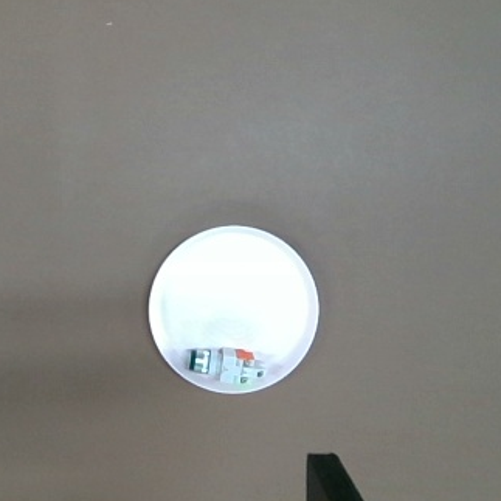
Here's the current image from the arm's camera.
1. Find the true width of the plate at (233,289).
Probably around 18.6cm.
